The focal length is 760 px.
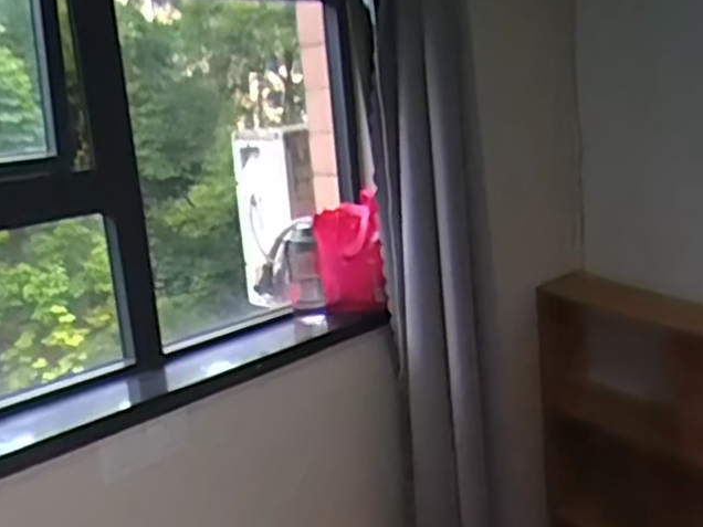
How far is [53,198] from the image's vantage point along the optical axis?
129.8cm

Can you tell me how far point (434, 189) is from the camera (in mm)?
1641

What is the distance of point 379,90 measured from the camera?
1623mm

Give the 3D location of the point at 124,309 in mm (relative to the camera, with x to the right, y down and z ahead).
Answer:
(-428, 87, 1431)

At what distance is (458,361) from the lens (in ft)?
5.881

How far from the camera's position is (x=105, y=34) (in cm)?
135.1

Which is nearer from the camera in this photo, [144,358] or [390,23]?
[144,358]

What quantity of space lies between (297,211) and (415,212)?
564 millimetres

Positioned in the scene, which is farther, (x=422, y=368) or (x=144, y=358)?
(x=422, y=368)

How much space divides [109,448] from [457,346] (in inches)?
33.02

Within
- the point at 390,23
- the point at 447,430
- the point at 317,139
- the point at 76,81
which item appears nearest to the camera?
the point at 76,81

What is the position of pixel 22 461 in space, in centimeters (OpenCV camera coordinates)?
(-50.7, 30.5, 117.4)

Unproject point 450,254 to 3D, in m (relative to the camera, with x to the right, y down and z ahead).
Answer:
(0.222, -0.020, 1.697)

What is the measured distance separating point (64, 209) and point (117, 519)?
53.9cm

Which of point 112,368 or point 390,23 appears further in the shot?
point 390,23

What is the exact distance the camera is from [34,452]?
117.9 cm

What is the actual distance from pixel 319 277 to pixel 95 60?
2.076ft

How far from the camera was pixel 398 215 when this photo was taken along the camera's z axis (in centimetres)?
163.7

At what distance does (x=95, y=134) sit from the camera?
4.539ft

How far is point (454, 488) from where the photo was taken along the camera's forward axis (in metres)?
1.825

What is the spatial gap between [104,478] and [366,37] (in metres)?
1.058

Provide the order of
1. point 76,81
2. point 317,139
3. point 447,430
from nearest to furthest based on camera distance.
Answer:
1. point 76,81
2. point 447,430
3. point 317,139

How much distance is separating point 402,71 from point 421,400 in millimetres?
737
